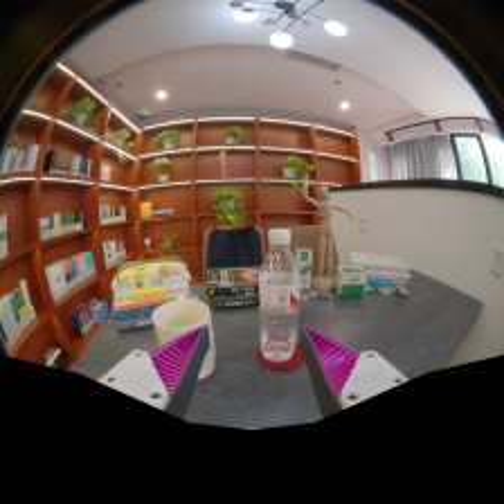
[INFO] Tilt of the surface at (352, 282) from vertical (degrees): 1°
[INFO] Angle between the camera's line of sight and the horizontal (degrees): 13°
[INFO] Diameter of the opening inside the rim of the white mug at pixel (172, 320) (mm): 79 millimeters
